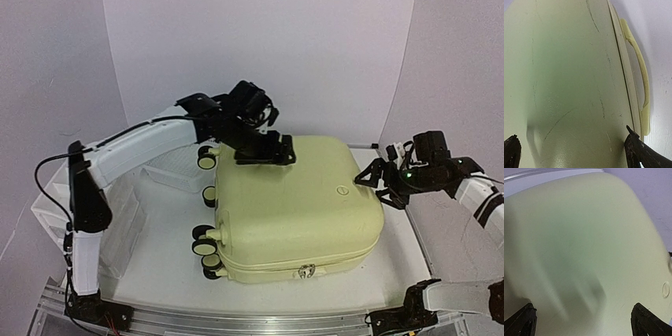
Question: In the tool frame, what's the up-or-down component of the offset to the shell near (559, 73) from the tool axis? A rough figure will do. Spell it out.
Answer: up: two inches

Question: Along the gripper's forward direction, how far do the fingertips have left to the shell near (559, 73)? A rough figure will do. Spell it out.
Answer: one inch

